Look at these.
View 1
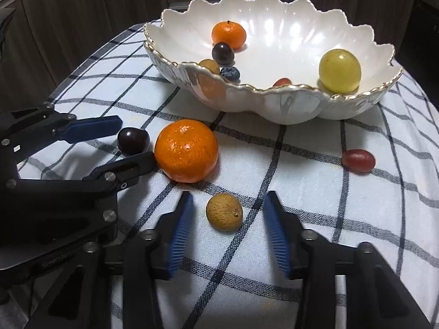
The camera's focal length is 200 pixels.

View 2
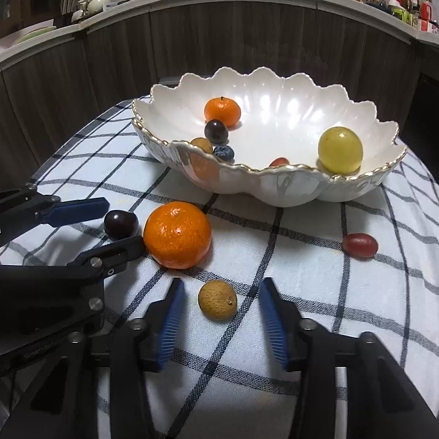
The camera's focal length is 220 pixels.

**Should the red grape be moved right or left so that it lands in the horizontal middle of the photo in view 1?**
left

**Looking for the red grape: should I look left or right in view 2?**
right

